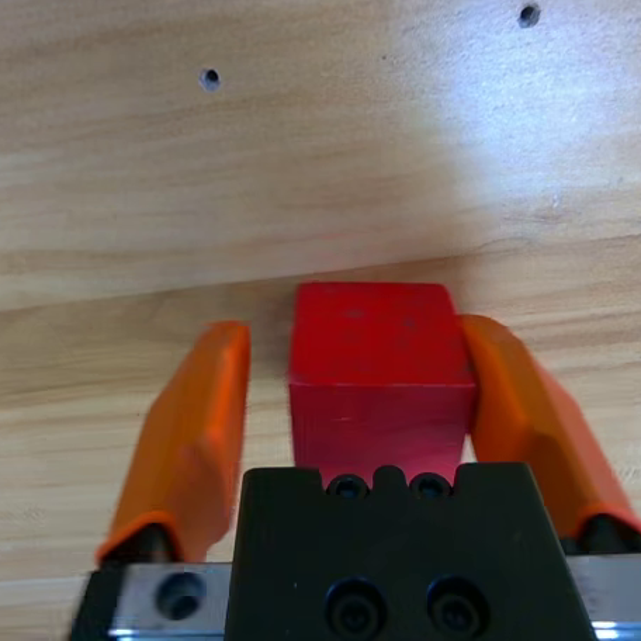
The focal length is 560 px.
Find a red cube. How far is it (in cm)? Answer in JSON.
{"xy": [380, 370], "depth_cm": 11.8}
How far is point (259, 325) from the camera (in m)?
0.158
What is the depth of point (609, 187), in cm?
13.1
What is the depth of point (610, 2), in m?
0.109
